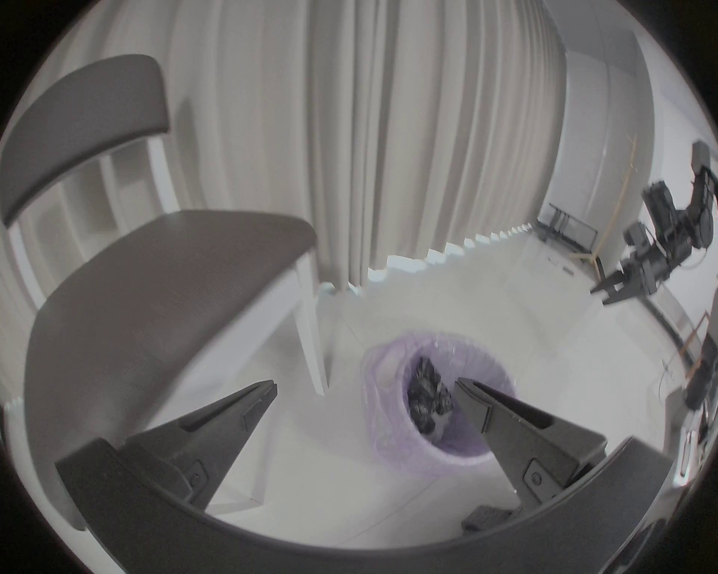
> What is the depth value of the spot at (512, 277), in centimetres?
99.8 cm
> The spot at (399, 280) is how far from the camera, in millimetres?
890 mm
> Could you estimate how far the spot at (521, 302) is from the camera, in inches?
32.1 in
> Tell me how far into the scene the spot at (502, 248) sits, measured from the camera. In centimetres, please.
132.8 cm
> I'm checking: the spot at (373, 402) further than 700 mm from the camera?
no
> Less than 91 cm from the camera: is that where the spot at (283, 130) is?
yes
